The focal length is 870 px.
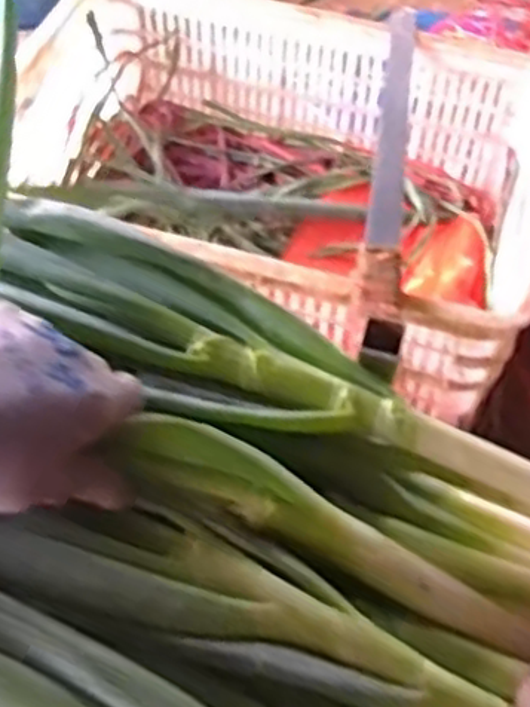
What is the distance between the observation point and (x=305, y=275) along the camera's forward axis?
683 mm

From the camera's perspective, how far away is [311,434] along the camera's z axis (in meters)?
0.493

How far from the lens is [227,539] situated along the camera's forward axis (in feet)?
1.447

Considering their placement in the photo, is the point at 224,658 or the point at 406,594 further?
the point at 406,594

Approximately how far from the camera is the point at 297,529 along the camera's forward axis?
451mm

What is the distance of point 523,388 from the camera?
37.63 inches

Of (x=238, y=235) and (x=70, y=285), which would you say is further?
(x=238, y=235)

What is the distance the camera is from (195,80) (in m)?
0.969

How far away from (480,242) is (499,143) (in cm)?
11.5

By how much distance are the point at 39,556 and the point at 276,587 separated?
111 millimetres

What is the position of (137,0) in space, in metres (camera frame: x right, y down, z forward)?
(-0.138, -0.376, 0.894)

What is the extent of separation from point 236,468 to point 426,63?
1.906ft

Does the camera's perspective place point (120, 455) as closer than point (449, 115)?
Yes

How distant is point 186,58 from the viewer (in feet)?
3.103

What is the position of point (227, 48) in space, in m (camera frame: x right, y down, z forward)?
(-0.042, -0.335, 0.923)

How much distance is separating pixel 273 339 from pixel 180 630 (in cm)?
17.2

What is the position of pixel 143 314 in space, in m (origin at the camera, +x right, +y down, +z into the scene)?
(-0.068, -0.023, 0.493)

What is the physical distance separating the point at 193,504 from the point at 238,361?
3.43 inches

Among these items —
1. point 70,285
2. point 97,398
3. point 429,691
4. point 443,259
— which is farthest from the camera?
point 443,259

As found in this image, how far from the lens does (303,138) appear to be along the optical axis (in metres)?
0.978

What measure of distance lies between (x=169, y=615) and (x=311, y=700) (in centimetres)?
7.5

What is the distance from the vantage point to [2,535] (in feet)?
1.288

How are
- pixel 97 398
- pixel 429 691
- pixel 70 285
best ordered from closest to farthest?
1. pixel 97 398
2. pixel 429 691
3. pixel 70 285
